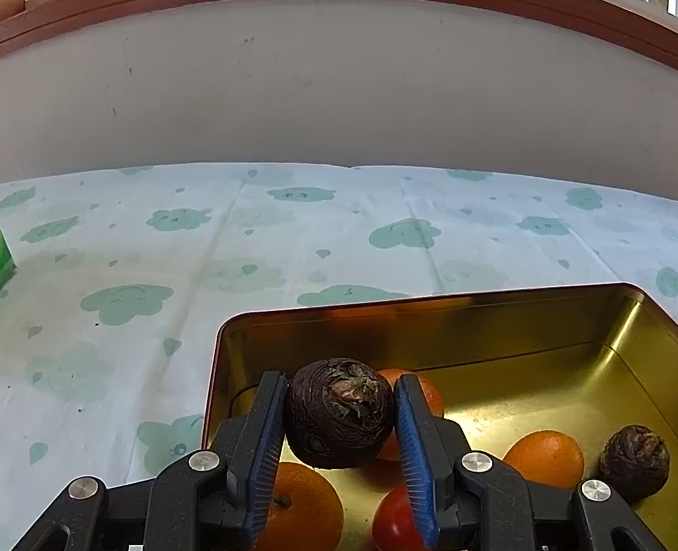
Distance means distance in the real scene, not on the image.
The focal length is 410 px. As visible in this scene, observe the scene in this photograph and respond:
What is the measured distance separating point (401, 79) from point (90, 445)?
1.822 feet

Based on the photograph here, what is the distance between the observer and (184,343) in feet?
0.737

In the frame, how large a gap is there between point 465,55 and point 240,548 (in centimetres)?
60.3

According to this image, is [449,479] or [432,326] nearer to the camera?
[449,479]

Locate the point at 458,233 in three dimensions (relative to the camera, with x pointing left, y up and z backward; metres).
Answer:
(-0.106, 0.038, -0.349)

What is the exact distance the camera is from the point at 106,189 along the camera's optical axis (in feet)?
1.363

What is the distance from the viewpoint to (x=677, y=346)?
0.535ft

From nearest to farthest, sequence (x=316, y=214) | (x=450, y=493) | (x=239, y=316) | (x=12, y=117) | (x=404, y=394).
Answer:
(x=450, y=493), (x=404, y=394), (x=239, y=316), (x=316, y=214), (x=12, y=117)

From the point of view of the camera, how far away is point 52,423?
16.5cm

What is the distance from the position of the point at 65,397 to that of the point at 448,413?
20.6cm

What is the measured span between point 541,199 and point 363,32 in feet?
1.068

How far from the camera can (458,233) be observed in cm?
34.7

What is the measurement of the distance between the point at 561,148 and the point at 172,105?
2.017 feet

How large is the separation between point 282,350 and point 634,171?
0.710m

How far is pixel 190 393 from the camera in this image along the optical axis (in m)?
0.194

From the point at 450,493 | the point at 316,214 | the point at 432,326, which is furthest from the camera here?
the point at 316,214

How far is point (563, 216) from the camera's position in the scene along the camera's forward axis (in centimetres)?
39.4

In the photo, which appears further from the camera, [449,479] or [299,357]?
[299,357]

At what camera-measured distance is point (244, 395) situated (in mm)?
191

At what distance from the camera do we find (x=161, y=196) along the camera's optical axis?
39.6 centimetres

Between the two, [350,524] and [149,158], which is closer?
[350,524]

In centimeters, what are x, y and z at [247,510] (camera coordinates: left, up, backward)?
(1.9, -4.8, -7.1)

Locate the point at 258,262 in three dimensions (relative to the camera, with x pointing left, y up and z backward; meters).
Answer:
(0.060, 0.010, -0.300)
